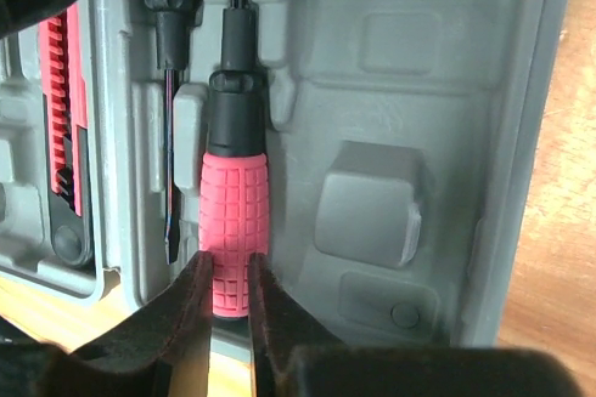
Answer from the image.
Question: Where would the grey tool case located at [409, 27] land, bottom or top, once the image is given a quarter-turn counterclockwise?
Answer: top

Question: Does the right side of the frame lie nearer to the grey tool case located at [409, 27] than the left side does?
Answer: yes

